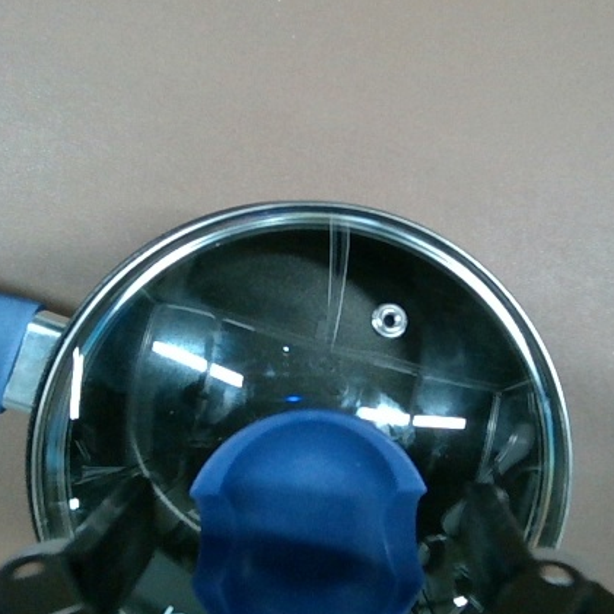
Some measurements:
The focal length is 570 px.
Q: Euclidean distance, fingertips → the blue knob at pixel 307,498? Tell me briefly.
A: From the fingertips, the distance to the blue knob at pixel 307,498 comes to 0.025 m.
